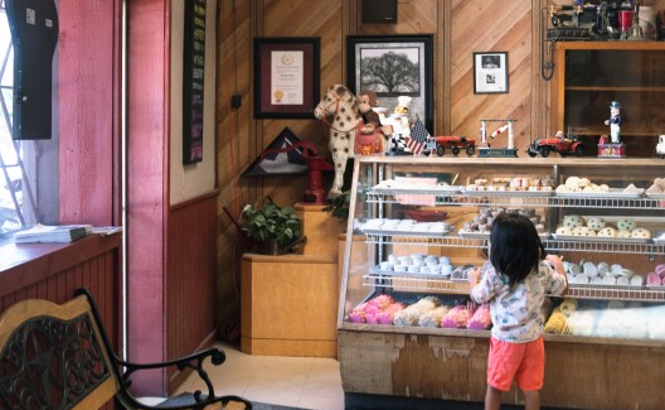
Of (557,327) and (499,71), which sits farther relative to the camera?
(499,71)

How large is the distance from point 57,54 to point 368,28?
3298 mm

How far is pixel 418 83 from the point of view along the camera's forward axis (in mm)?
7484

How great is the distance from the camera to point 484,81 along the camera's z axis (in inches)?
296

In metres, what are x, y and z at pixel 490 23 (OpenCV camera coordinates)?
(1.11, -1.28, 7.51)

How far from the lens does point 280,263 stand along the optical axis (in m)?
6.93

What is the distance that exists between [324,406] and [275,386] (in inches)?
19.3

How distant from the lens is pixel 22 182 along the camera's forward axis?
4.54 metres

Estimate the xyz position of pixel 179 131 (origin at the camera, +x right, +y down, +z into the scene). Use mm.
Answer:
(-910, -435, 6193)

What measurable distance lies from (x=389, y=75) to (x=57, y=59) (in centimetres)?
331

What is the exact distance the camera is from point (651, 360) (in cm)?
525

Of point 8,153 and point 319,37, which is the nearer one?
point 8,153

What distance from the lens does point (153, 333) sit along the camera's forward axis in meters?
5.75

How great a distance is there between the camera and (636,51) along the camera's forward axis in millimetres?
7328

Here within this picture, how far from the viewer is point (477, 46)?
7525mm

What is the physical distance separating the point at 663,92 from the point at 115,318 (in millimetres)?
4371

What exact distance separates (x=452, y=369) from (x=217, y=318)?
2.51 metres

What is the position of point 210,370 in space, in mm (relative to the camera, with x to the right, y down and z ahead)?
(-752, 1021, 6467)

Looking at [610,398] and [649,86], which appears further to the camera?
[649,86]

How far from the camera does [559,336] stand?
209 inches

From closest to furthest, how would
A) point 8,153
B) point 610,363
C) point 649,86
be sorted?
1. point 8,153
2. point 610,363
3. point 649,86

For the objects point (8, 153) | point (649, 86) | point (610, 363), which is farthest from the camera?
point (649, 86)

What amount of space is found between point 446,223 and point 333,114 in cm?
184
